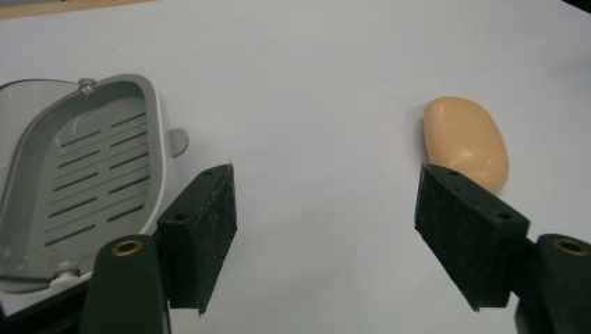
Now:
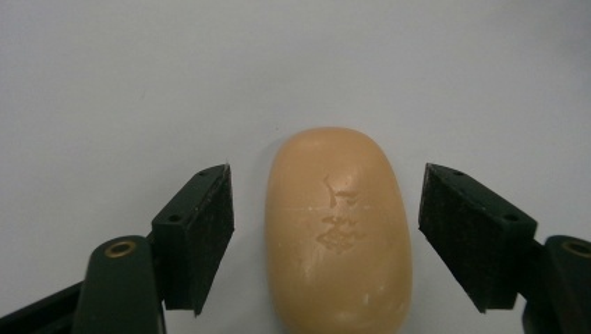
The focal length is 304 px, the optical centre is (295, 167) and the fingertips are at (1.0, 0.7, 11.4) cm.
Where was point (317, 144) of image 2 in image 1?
[442, 107]
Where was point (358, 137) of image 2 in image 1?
[469, 105]
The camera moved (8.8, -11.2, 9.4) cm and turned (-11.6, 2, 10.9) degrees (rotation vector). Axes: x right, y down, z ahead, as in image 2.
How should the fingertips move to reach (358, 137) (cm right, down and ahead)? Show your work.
Match in image 1: (469, 105)
Lens distortion: small
Without the rotation = (469, 105) rotated by (11.6, -2, -10.9) degrees = (446, 6)
Disparity in y = 6 - 137 = -131 px
Pixels from centre = 6 - 167 = -161 px
Depth = (focal length * move down - pixels from centre * move ahead) / disparity = (304 * (-11.2) - (-161) * 9.4) / (-131) = (-3404.8 - (-1513.4)) / (-131) = -1891.4 / (-131) = 14.4 cm
Right of the camera = (x - centre x) * depth / focal length = (358 - 295) * 14.4 / 304 = 3.0 cm
Down from the camera = (y - centre y) * depth / focal length = (137 - 167) * 14.4 / 304 = -1.4 cm
From the fingertips = (right, down, depth) - fingertips = (3.0, -1.4, 14.4) - (1.0, 0.7, 11.4) = (2.0, -2.1, 3.0) cm
Between the fingers? no
